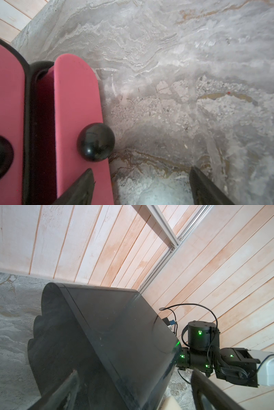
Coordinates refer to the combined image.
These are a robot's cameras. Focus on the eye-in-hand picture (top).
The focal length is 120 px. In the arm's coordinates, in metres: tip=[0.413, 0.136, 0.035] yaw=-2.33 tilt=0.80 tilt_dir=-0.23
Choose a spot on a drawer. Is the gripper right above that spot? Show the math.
Drawer: at (78, 93)
Spot straight below the gripper: (155, 168)
Error right in the image ≈ -0.061 m
Error up in the image ≈ 0.065 m
Image right, in the arm's axes = (cos(yaw), sin(yaw)) = (cos(-2.33), sin(-2.33)) = (-0.688, -0.725)
Image up, in the arm's axes = (-sin(yaw), cos(yaw)) = (0.725, -0.688)
Move = error right × image right + error up × image up = -0.061 × (-0.688, -0.725) + 0.065 × (0.725, -0.688) = (0.089, 0.000) m
Target = tip + move = (0.413, 0.136) + (0.089, 0.000) = (0.502, 0.136) m
Distance to move = √(0.089² + 0.000²) = 0.089 m
Lined up (within 0.02 m)? 0.089 ≥ 0.02, so no
